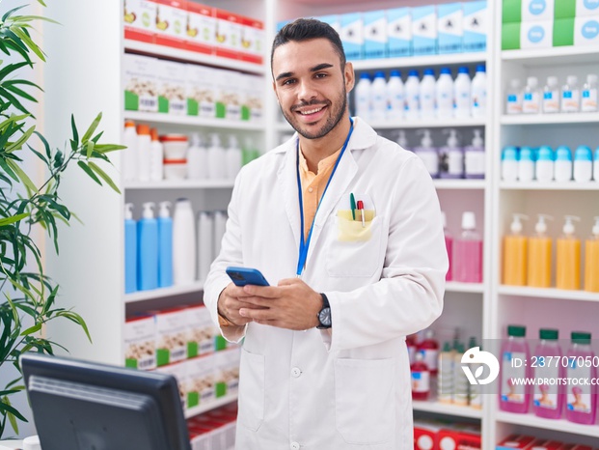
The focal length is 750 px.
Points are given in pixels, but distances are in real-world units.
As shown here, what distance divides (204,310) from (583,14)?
2067 millimetres

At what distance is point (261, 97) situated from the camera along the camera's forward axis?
383cm

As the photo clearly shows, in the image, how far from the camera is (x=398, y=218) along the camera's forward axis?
6.72 ft

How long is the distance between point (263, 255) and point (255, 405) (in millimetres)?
430

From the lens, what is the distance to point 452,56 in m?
3.38

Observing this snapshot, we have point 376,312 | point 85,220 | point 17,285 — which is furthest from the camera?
point 85,220

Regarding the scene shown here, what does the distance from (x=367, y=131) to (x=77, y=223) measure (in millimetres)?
1436

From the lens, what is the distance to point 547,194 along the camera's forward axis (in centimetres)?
356

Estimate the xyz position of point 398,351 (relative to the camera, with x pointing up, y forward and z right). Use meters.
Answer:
(-0.36, 2.13, 0.28)

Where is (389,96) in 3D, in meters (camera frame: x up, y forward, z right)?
(0.60, 3.54, 0.42)

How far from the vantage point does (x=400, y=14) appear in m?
3.51

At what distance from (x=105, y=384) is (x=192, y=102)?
93.2 inches

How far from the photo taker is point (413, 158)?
2112 mm

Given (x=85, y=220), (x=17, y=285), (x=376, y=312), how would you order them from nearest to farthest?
1. (x=376, y=312)
2. (x=17, y=285)
3. (x=85, y=220)

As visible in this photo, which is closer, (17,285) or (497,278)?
(17,285)

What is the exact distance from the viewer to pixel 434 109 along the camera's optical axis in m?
3.46

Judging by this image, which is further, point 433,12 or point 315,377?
point 433,12

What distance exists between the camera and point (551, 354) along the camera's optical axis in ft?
10.7

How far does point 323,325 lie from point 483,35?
196 cm

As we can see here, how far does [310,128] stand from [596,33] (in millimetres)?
1612

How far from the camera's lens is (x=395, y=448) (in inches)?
82.6

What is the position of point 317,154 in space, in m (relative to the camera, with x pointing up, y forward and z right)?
(0.21, 2.21, 0.05)

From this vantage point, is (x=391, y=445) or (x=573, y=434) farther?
(x=573, y=434)
